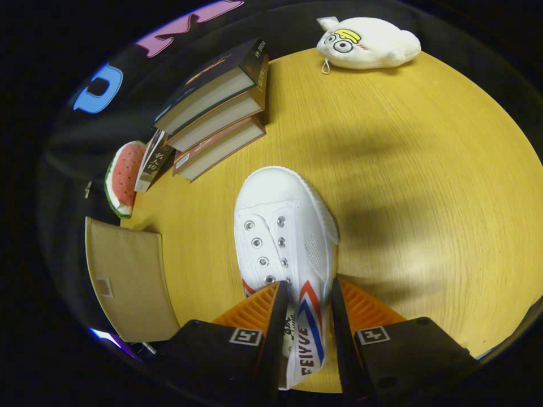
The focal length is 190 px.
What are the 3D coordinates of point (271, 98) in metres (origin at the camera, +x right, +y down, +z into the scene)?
(-0.011, -0.210, 0.278)

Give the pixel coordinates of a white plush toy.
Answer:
(370,43)

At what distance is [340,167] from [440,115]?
0.153m

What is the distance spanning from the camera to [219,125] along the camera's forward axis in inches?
9.31

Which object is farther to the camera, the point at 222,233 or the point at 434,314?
the point at 222,233

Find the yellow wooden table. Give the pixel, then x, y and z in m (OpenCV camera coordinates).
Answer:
[423,186], at (0.135, -0.020, 0.125)

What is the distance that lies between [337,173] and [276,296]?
142 mm

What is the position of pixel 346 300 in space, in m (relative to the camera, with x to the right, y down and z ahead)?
(0.045, 0.072, 0.096)

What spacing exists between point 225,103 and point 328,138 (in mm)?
136

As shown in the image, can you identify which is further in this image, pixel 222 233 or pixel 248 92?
pixel 222 233

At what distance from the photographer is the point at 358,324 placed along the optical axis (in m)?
0.068

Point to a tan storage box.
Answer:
(126,279)

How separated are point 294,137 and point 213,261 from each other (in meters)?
0.218

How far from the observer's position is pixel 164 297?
11.45 inches

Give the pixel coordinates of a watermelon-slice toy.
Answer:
[123, 178]

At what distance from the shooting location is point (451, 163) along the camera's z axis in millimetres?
111

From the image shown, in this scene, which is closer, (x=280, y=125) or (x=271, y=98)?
(x=280, y=125)

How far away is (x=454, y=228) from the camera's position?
0.100 metres

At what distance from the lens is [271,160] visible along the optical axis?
0.229 metres

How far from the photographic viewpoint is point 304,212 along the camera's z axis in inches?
5.59

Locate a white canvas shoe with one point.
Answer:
(281,226)

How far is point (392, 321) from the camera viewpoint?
0.205 feet
